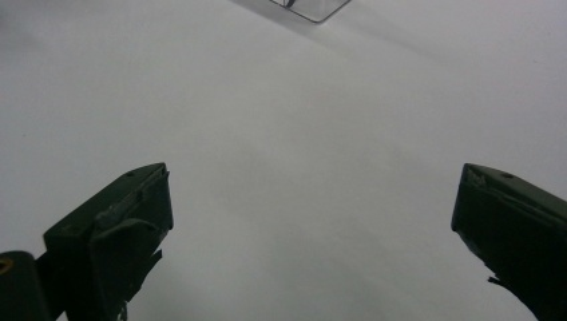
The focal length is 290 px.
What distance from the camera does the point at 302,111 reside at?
0.223 metres

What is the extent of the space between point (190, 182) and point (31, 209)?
11.1cm

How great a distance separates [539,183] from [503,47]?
0.127 meters

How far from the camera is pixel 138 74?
255 millimetres

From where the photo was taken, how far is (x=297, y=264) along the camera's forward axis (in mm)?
171

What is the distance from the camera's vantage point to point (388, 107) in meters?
0.220

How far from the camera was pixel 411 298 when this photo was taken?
15.8cm

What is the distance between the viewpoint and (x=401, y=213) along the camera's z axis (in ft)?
0.593

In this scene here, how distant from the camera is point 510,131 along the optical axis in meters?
0.204

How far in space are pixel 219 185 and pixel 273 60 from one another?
12.1cm

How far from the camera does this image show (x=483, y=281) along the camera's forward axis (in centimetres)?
16.0

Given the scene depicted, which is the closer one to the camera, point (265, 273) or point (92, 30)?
point (265, 273)

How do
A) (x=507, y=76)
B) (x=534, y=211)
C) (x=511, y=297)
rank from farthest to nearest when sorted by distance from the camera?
(x=507, y=76) > (x=511, y=297) > (x=534, y=211)

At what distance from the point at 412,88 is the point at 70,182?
0.265 metres

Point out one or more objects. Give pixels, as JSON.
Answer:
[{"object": "clear box", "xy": [310, 7]}]

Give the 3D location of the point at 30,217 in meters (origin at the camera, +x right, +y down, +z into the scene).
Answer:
(-0.172, 0.039, 0.196)

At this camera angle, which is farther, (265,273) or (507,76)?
(507,76)

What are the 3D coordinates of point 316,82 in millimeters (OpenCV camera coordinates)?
(27, -63, 237)
